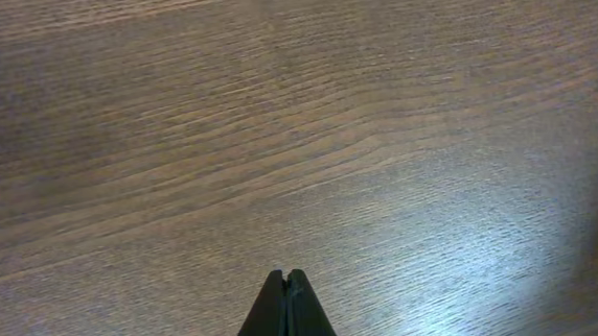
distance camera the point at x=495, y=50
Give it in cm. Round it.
I'd estimate 20 cm.
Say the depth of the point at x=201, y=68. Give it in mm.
Somewhere near 169 mm.
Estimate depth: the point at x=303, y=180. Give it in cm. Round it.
18 cm, roughly.
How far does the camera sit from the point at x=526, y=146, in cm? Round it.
About 20 cm.
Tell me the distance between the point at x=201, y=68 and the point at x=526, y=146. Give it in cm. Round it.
Looks like 19 cm.
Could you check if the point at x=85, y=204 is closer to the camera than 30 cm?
Yes.
